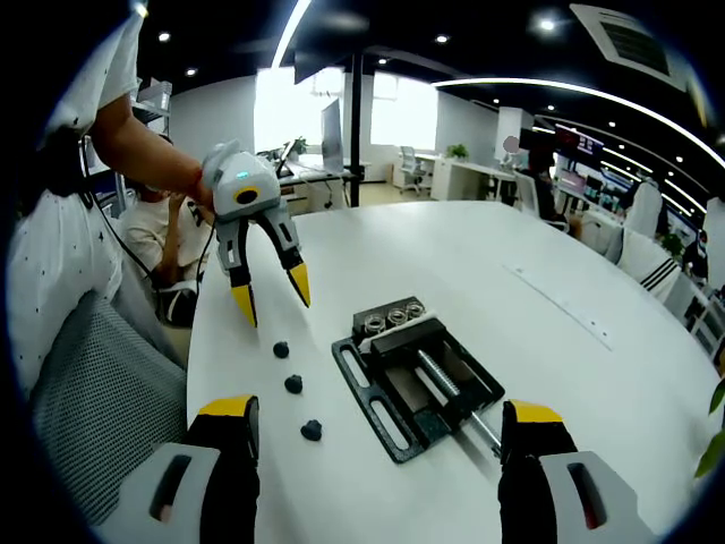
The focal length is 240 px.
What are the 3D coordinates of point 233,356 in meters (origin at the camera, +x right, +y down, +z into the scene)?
(-0.168, 0.084, 0.246)

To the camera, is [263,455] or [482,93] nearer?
[263,455]

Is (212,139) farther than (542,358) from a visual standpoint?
Yes

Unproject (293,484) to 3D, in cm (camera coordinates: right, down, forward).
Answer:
(-6.5, 16.3, 14.0)

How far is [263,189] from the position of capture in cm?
22.2

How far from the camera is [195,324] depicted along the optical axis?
281 millimetres

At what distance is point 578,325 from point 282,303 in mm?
493

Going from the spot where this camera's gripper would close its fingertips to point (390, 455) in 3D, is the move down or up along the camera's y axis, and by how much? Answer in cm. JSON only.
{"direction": "down", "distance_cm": 8.2}

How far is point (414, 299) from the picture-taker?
0.926 ft

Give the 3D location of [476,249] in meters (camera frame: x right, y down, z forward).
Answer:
(0.237, -0.085, 0.515)

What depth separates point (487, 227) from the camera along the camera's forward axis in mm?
662

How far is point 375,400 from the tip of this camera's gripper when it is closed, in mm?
103

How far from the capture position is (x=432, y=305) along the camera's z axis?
34.5cm

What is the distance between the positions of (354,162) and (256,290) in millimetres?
688

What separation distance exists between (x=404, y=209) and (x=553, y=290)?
506 millimetres

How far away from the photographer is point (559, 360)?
24.8cm

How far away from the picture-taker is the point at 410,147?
371.4 cm

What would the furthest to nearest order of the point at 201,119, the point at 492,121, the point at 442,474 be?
the point at 492,121 > the point at 201,119 > the point at 442,474

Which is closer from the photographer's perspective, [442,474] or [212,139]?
[442,474]

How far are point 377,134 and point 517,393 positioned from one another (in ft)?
15.608

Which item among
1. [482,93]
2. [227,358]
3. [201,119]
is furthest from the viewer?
[482,93]

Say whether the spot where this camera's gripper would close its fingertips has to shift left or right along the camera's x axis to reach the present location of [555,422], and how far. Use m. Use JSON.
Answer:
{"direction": "right", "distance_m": 0.073}

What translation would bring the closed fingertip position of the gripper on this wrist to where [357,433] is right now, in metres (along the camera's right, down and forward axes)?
(-0.018, 0.071, 0.062)

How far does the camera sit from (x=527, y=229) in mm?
698

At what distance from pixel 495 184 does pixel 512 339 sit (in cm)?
393.4

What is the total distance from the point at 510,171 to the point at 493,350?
4.214 meters

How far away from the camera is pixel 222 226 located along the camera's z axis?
23.9cm
